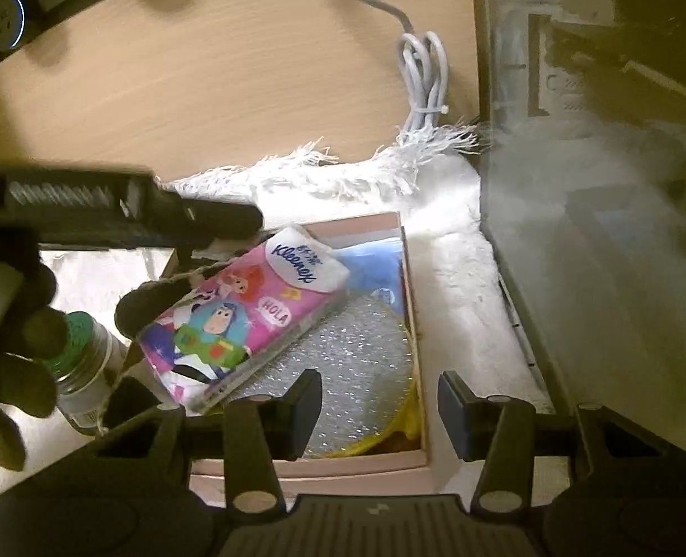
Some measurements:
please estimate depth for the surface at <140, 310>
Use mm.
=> Looks like 251 mm.
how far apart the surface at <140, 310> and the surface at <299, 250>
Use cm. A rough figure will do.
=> My estimate is 11 cm.
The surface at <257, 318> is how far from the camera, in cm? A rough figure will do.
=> I'd say 22 cm.
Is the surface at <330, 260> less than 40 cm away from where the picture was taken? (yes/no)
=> Yes.
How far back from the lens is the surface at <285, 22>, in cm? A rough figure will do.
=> 31 cm from the camera.
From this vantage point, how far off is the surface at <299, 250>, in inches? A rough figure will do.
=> It's about 10 in away.
